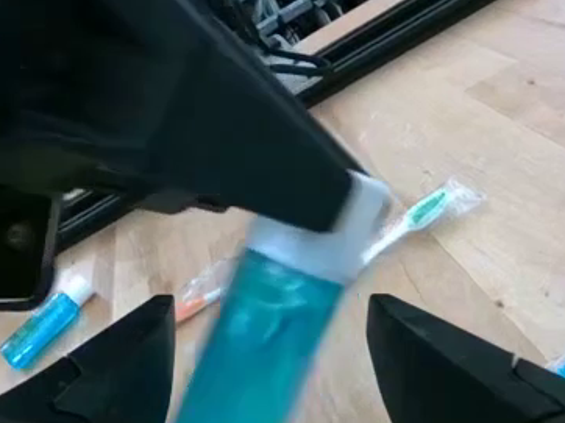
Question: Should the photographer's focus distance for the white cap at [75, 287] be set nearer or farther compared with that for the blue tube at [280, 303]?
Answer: Farther.

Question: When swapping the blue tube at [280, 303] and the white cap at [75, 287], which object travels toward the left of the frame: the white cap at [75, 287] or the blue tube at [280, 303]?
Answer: The blue tube.

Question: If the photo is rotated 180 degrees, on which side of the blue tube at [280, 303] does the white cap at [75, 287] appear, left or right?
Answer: Right.

